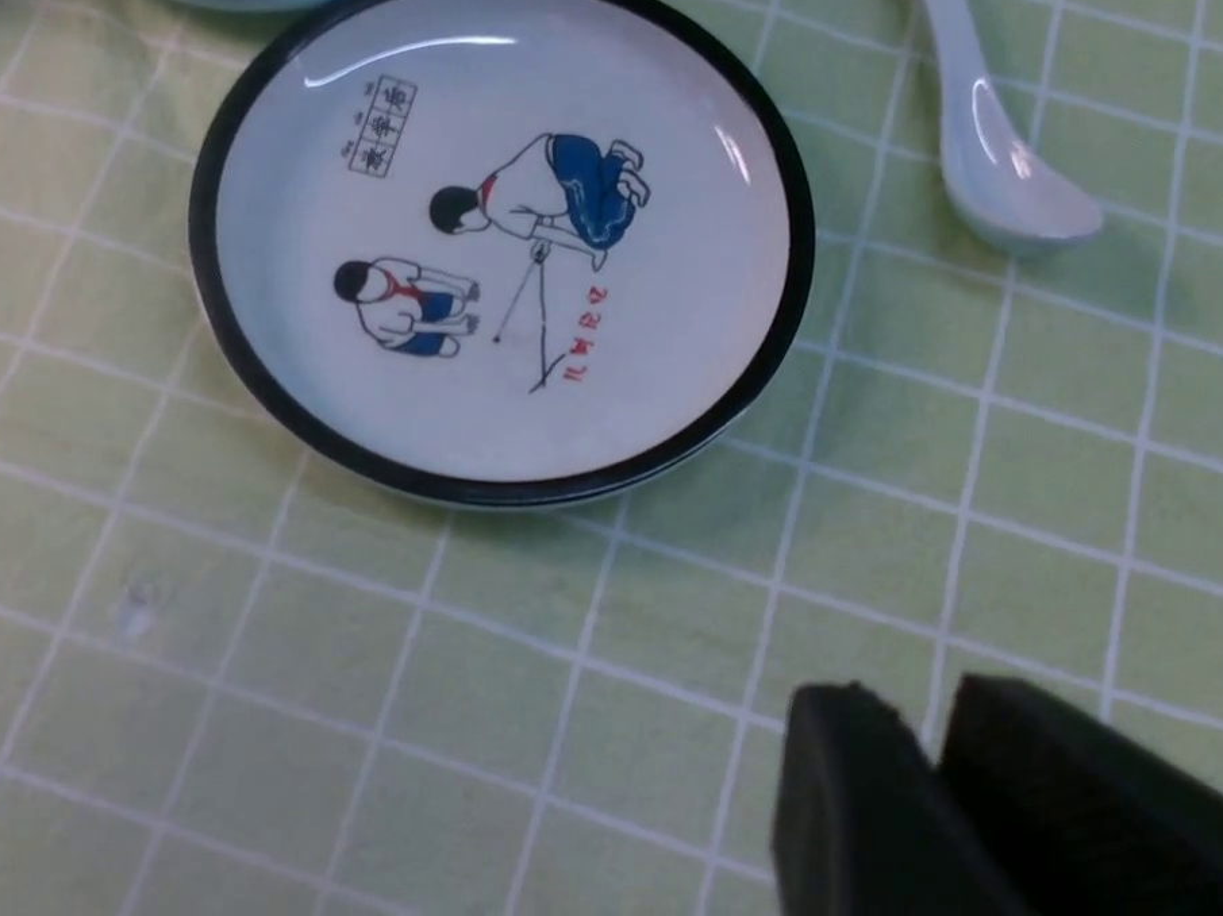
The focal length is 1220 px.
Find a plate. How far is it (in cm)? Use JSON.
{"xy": [502, 238], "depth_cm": 38.9}
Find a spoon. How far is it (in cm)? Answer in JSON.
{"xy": [1025, 208], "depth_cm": 38.3}
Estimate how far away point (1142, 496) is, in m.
0.36
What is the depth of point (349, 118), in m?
0.40
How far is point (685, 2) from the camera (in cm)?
42.8
